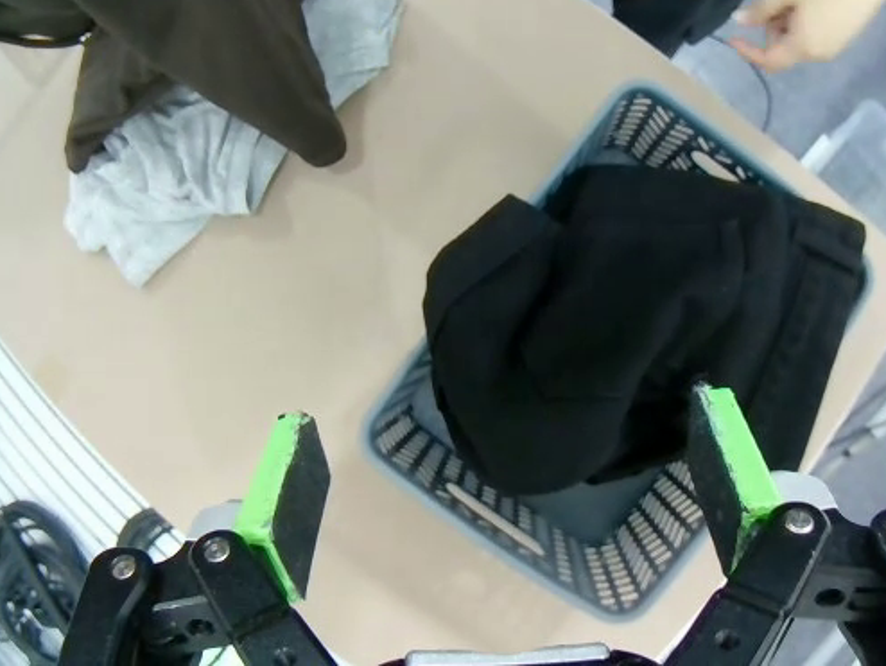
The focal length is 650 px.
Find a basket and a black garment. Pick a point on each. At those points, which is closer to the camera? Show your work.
Basket: pixel (614, 568), depth ≈ 44.8 cm
Black garment: pixel (578, 315), depth ≈ 35.7 cm
Depths: 35.7 < 44.8
Answer: black garment
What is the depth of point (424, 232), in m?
0.52
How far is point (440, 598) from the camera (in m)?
0.49
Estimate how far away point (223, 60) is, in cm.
32.1
